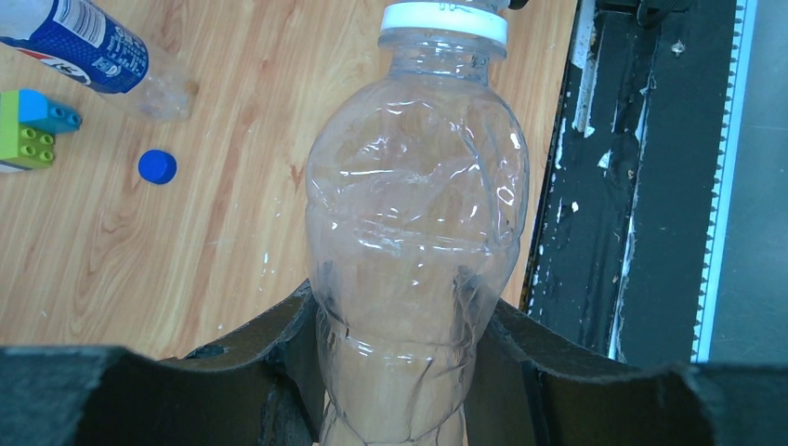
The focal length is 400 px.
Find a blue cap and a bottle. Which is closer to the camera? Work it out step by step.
Blue cap: pixel (157, 166), depth: about 35.2 cm
Bottle: pixel (417, 164), depth: about 8.7 cm
Comparison: 8.7 < 35.2
Closer: bottle
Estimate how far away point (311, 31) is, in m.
0.363
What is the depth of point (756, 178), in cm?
29.7
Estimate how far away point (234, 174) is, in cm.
35.6
